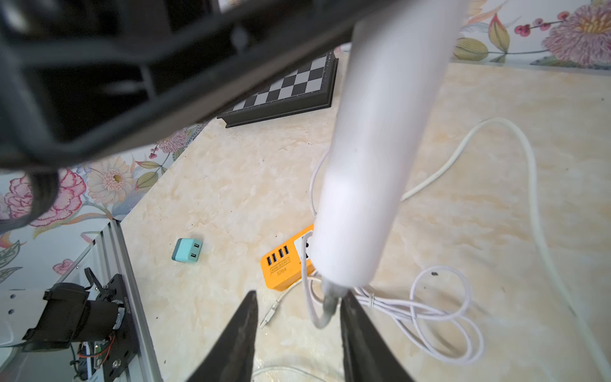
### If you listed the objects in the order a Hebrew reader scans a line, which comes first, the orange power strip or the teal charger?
the orange power strip

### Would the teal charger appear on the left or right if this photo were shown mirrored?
right

